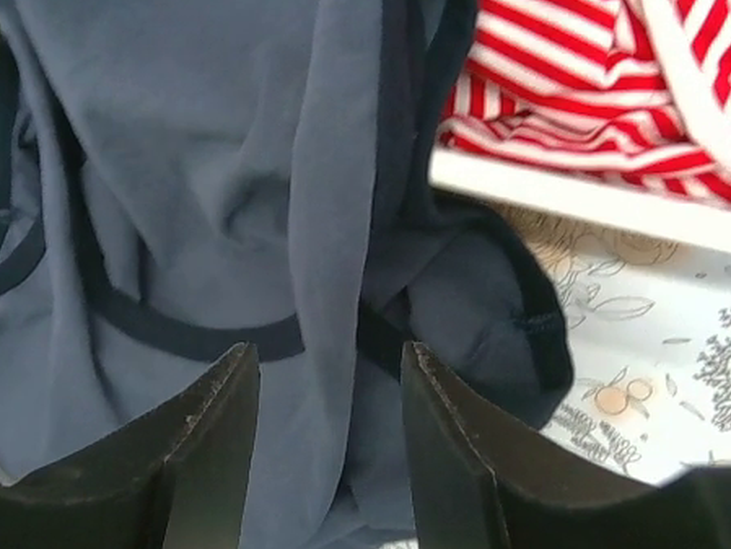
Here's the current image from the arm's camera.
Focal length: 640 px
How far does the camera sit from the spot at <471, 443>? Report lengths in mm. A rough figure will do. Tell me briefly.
Depth: 87 mm.

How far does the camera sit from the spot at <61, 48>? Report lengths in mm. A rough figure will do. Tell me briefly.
Depth: 222 mm.

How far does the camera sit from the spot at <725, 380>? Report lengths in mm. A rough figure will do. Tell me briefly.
Depth: 242 mm.

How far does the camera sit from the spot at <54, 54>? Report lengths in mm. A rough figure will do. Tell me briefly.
Depth: 223 mm.

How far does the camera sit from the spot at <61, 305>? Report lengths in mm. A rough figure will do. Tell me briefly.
Depth: 255 mm.

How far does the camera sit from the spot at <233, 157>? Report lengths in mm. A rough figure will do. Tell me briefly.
Depth: 204 mm.

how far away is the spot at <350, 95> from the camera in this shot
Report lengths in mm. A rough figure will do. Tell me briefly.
It's roughly 160 mm from the lens.

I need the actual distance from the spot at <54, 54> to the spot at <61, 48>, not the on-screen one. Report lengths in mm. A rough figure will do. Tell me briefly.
approx 4 mm

